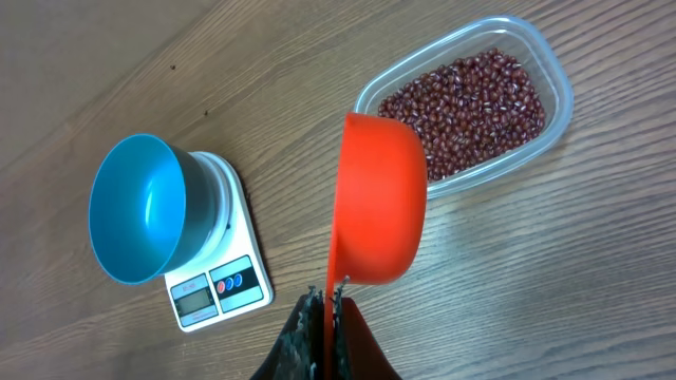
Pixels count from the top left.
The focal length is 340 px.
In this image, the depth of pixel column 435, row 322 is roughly 33 centimeters.
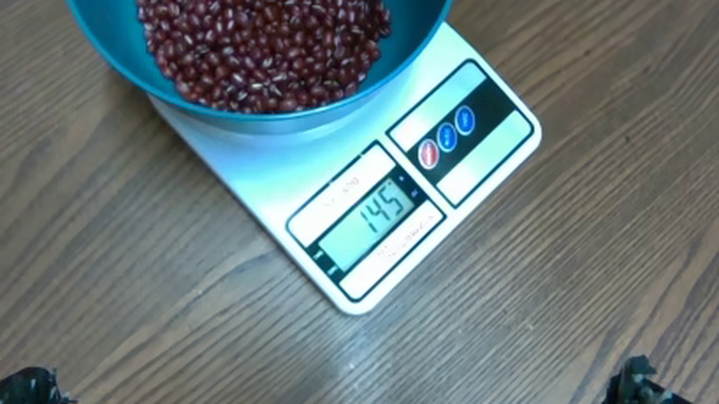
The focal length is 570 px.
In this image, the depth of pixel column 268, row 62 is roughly 27 centimeters.
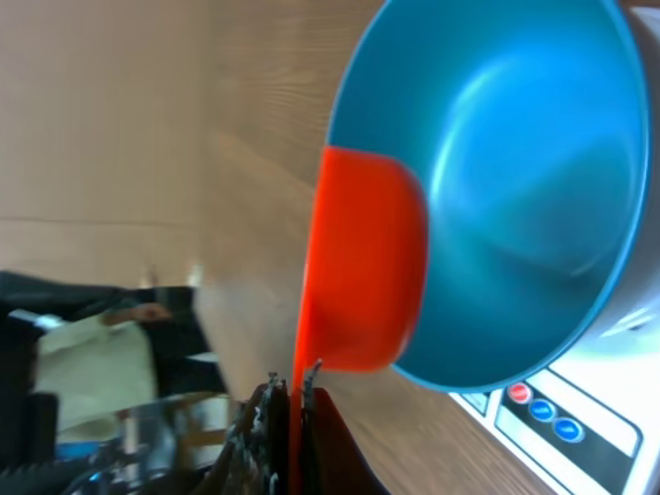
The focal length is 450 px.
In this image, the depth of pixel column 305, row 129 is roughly 51 centimeters.
